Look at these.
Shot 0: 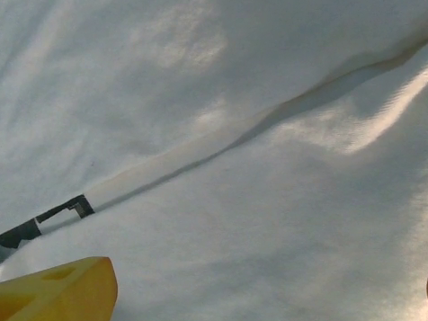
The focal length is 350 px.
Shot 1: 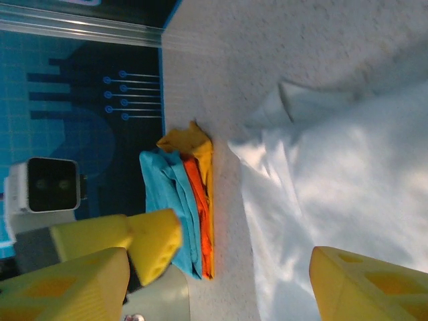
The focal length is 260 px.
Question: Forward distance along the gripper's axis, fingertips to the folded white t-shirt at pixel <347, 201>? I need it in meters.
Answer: 0.053 m

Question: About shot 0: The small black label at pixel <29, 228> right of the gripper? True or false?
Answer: false

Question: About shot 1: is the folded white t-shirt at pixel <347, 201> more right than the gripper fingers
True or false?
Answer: true

